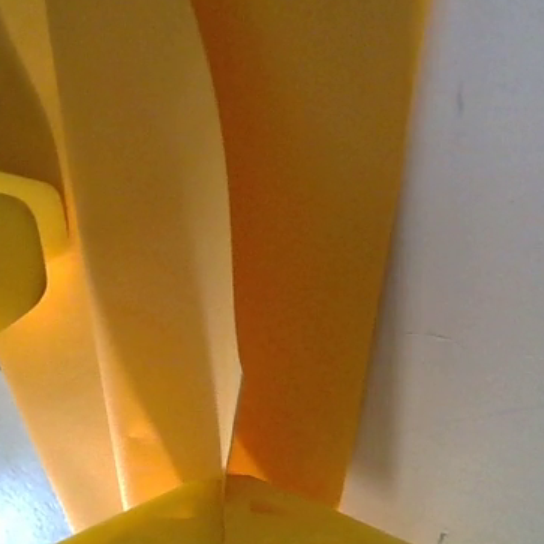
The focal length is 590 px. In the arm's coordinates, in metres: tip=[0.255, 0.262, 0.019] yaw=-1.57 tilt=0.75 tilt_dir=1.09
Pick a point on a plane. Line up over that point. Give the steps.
Plane: pixel (179, 197)
Where the gripper would land: (254, 490)
Gap right in the picture ≈ -0.010 m
Gap up in the picture ≈ 0.049 m
Picture right, in the arm's axes = (cos(yaw), sin(yaw)) = (cos(-1.57), sin(-1.57)) = (0.001, -1.000)
Picture up, in the arm's axes = (-sin(yaw), cos(yaw)) = (1.000, 0.001)
Move = gap right × picture right + gap up × picture up = -0.010 × (0.001, -1.000) + 0.049 × (1.000, 0.001) = (0.049, 0.010) m
Goal = tip + move = (0.255, 0.262) + (0.049, 0.010) = (0.304, 0.272) m
Distance to move = √(0.049² + 0.010²) = 0.050 m
Lined up already (within 0.02 m)? 0.050 ≥ 0.02, so no
